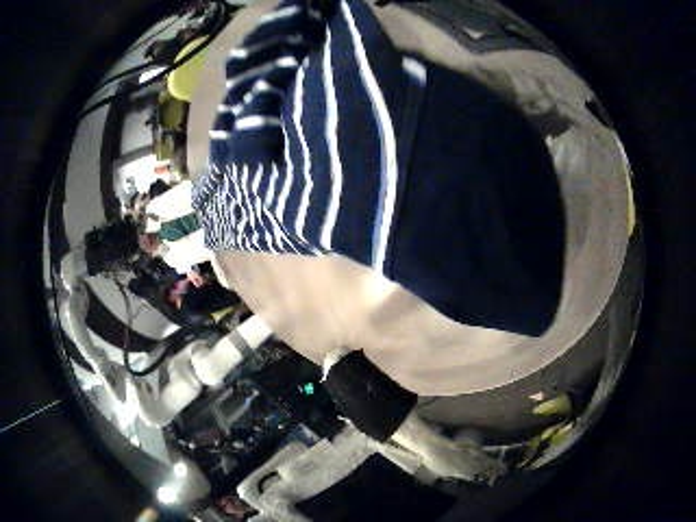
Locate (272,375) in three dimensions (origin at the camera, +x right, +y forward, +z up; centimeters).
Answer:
(-24.4, 47.1, -41.7)

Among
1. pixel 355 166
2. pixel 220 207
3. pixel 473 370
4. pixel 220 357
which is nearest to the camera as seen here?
pixel 355 166

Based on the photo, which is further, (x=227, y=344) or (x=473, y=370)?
(x=227, y=344)

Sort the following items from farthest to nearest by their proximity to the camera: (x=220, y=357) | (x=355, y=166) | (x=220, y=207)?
(x=220, y=357) > (x=220, y=207) > (x=355, y=166)

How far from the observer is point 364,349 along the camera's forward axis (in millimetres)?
214

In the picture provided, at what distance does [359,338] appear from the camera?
0.208 m

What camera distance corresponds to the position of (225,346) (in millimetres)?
407

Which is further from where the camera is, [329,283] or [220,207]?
[220,207]

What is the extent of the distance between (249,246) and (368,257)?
209mm

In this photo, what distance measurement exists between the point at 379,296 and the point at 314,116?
0.521 feet

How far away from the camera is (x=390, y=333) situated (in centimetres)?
17.4

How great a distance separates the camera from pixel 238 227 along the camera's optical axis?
239 millimetres

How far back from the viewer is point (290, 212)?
0.399 feet

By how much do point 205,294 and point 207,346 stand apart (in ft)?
4.092

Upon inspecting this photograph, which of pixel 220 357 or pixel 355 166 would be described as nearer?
pixel 355 166

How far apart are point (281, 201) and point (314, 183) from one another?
4.4cm

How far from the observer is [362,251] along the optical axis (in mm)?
92

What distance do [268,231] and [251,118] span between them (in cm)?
12.7

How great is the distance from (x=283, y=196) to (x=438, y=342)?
0.205 metres

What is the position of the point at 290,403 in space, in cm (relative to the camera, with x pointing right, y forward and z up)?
(-15.1, 36.1, -42.8)

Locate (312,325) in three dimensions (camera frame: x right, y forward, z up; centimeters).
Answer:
(-5.1, 26.5, -11.6)

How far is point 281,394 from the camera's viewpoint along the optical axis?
358 mm

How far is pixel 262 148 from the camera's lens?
4.44 inches
